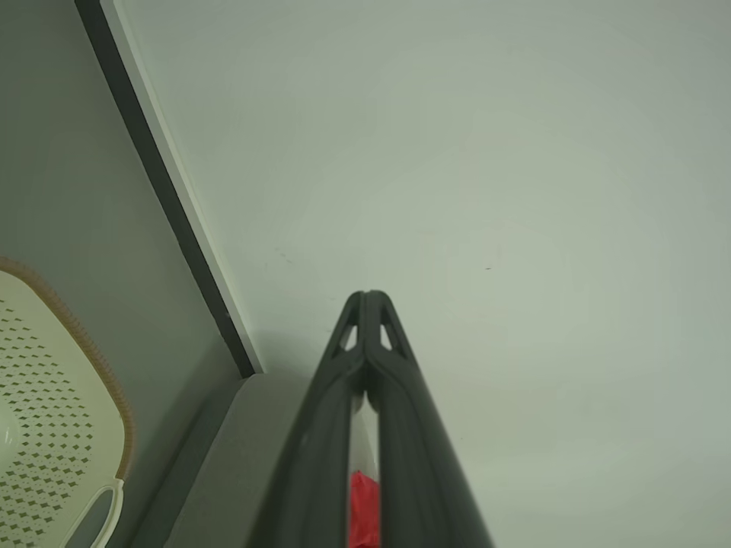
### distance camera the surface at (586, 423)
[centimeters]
82.4cm

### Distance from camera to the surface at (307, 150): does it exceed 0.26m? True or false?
true

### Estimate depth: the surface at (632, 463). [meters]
0.840m

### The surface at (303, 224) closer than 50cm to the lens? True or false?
false

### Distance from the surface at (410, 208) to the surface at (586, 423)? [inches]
26.1in

